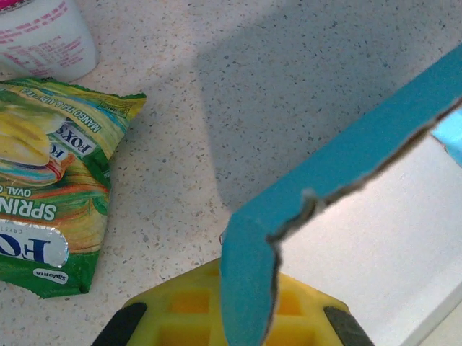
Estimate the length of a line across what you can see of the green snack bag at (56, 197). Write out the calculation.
True size ≈ 15.9 cm
Endpoints: (41, 296), (74, 84)
Size in the image = √((74 − 41)² + (296 − 84)²) = 215 px
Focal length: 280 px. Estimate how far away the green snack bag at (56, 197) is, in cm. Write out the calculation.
Distance from the camera = focal length × true size / size in the image = 280 × 15.9 / 215 = 20.7 cm
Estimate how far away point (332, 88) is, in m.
0.246
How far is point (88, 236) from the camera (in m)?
0.196
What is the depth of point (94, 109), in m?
0.192
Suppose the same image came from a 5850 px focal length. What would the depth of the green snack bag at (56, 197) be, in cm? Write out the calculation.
Distance from the camera = focal length × true size / size in the image = 5850 × 15.9 / 215 = 432.6 cm
